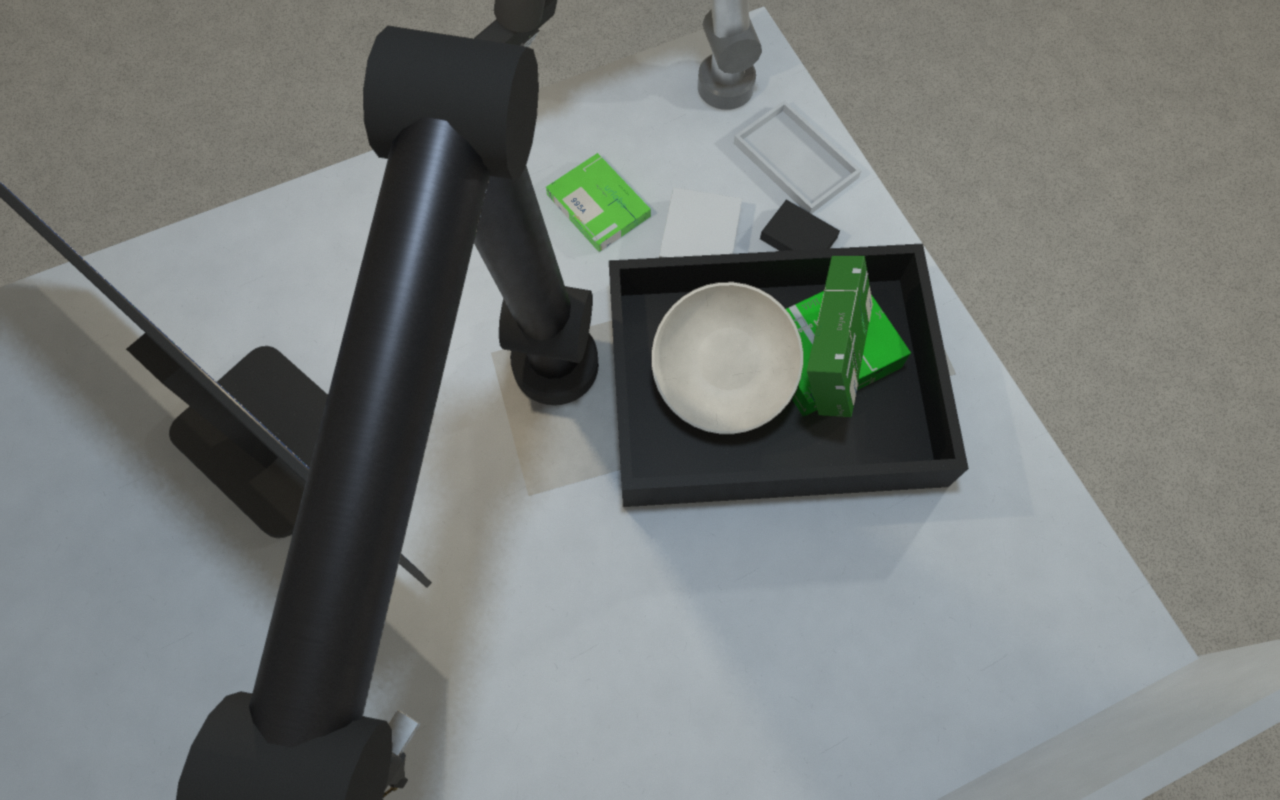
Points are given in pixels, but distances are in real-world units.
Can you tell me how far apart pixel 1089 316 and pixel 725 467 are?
1.390m

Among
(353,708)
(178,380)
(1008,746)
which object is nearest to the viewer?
(353,708)

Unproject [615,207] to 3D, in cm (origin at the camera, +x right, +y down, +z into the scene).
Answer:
(-3.3, -26.1, 126.4)

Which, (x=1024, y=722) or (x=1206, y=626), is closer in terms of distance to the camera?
(x=1024, y=722)

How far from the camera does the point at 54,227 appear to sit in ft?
7.287

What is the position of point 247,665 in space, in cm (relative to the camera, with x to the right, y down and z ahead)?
(-44.7, 30.3, 106.1)

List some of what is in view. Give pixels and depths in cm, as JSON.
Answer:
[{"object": "monitor", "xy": [247, 382], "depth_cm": 117.9}]

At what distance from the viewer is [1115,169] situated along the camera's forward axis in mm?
2292

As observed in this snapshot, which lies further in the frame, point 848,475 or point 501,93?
point 848,475

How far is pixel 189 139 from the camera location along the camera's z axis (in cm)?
231.6

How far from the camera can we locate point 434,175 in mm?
568

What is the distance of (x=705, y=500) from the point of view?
1.126 metres

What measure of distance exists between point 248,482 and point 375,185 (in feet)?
1.467

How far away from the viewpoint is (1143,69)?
94.75 inches

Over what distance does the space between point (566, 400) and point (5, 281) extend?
1.731 m

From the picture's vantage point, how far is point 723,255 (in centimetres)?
117.4

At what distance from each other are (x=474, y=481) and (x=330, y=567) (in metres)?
0.612

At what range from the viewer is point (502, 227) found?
2.401ft
